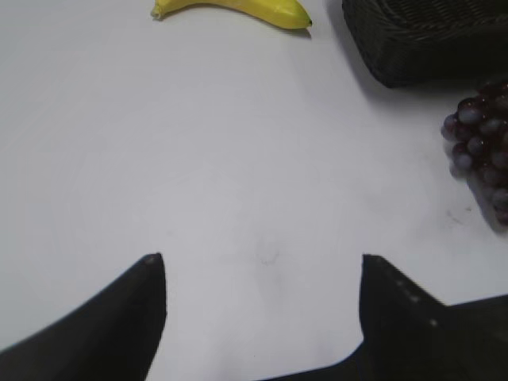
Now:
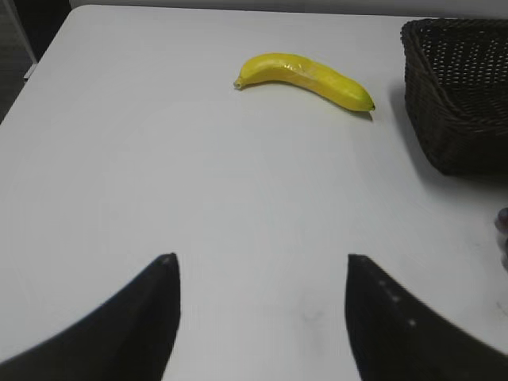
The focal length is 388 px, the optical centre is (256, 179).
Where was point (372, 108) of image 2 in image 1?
[309, 24]
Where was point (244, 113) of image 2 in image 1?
[169, 47]
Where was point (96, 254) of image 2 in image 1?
[31, 236]
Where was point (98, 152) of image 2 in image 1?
[6, 118]
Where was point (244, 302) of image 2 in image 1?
[202, 257]
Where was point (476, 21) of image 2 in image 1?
out of view
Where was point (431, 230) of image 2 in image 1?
[380, 149]
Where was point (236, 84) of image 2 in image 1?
[153, 14]
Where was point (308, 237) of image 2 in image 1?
[259, 178]
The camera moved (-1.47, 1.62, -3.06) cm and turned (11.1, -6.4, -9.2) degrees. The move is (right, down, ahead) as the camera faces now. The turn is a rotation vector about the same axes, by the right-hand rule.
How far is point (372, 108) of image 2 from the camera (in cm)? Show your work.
Match in image 1: (309, 24)
Lens distortion: small
With the camera's turn undone = (309, 24) rotated by (-11.1, 6.4, 9.2) degrees = (368, 116)
Parallax in y = 116 − 108 = 8 px, too small to triangulate
Depth ≈ 52.2 cm
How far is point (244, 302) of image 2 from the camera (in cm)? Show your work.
Match in image 1: (202, 257)
Lens distortion: small
With the camera's turn undone = (202, 257) rotated by (-11.1, 6.4, 9.2) degrees = (225, 331)
Parallax in y = 331 − 302 = 29 px
Pixels from centre = 331 − 179 = 152 px
Depth = (focal length × move down − pixels from centre × move ahead) / parallax = (388 × 1.62 − 152 × (-3.06)) / 29 = (628.56 − (-465.12)) / 29 = 1093.68 / 29 = 37.7 cm
